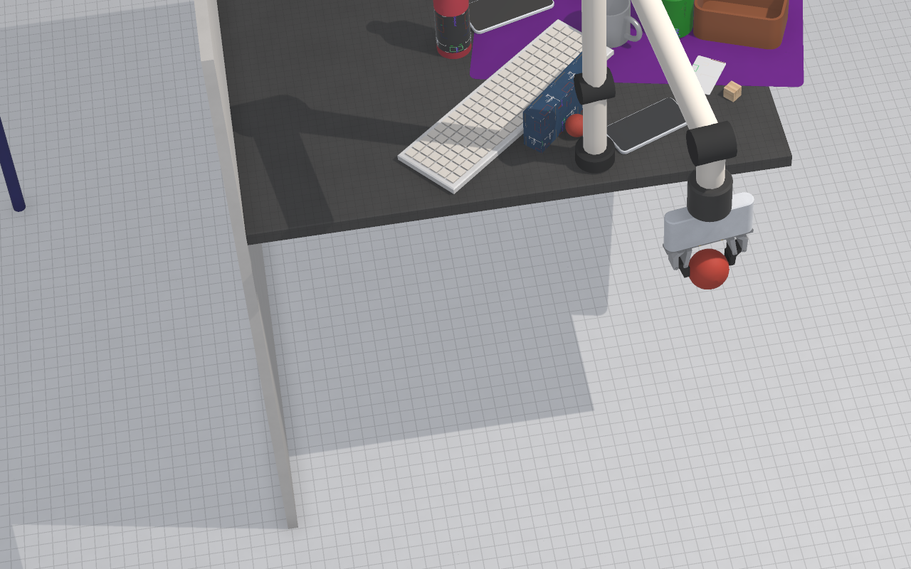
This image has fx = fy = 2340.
Relative to the camera, the card at (x=707, y=72) sits at a depth of 416 cm.
Relative to the camera, the phone at (x=503, y=12) sits at a depth of 428 cm.
Relative to the camera, the bin at (x=741, y=22) sits at a depth of 416 cm.
Relative to the camera, point (x=722, y=188) sits at a depth of 329 cm.
Relative to the camera, the ball at (x=574, y=125) sits at a depth of 405 cm.
Relative to the camera, point (x=500, y=529) sits at a depth of 460 cm.
The distance from the card at (x=707, y=72) to the ball at (x=574, y=125) is 29 cm.
Point (x=493, y=100) has a depth from the camera of 412 cm.
